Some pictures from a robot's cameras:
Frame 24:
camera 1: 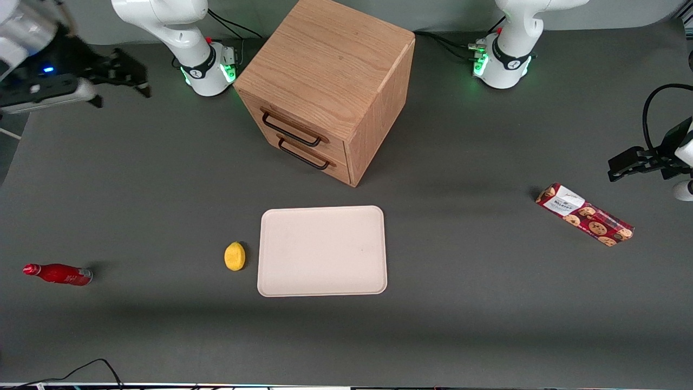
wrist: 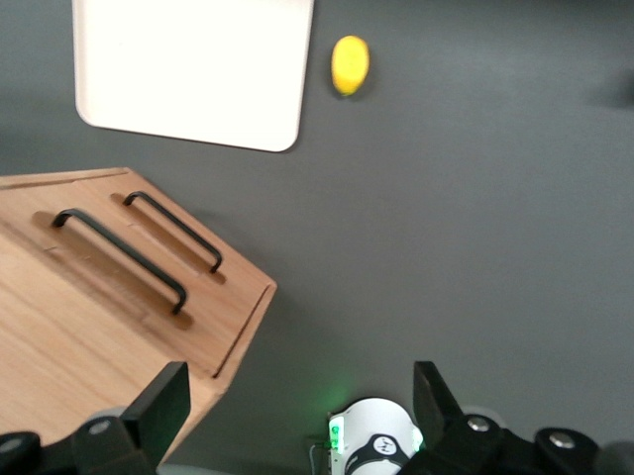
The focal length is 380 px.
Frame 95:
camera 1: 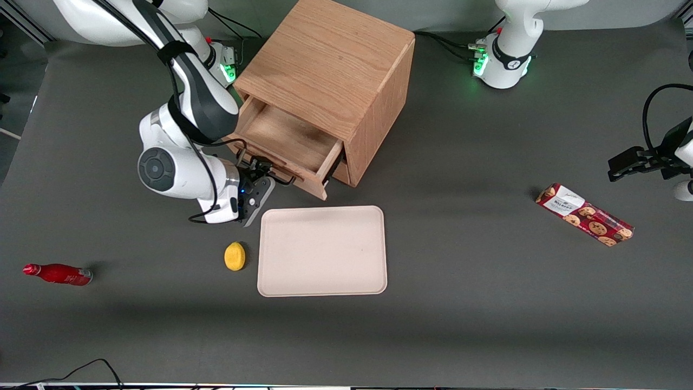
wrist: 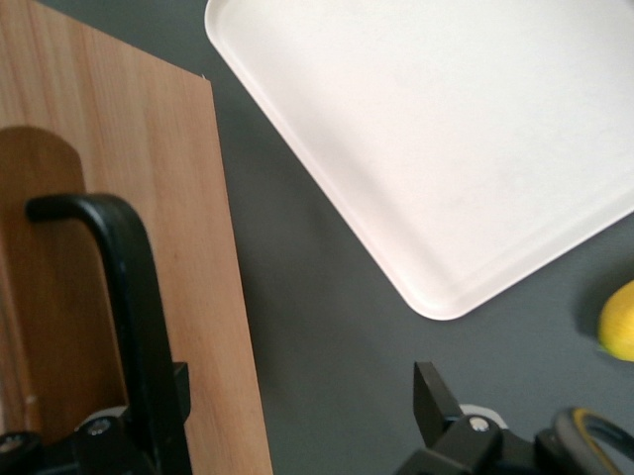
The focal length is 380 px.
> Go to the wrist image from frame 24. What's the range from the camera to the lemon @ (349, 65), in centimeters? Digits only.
57.5
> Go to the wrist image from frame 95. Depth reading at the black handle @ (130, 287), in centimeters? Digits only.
10.1
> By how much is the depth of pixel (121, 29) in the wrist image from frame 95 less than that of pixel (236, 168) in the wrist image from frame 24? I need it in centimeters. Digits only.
24.3
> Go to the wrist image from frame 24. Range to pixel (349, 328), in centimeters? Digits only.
73.6
